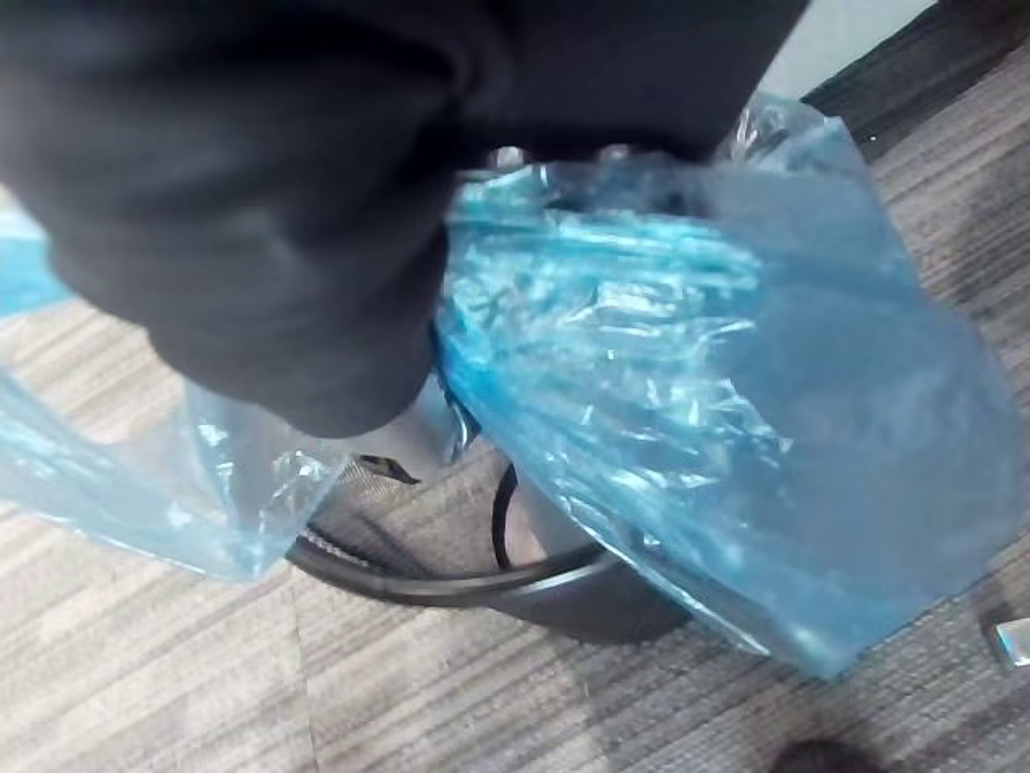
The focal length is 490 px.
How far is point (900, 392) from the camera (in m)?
0.076
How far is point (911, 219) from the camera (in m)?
0.434
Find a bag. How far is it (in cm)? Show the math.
Pixel: (828, 503)
Opposite edges: (586, 164), (892, 632)
Apparent size = sqrt((892 - 586)^2 + (632 - 164)^2) = 559 px
Physical size ≈ 9.4 cm
Distance from the camera = focal length * physical size / apparent size = 490 * 9.4 / 559 = 8.2 cm
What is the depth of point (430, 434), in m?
0.093
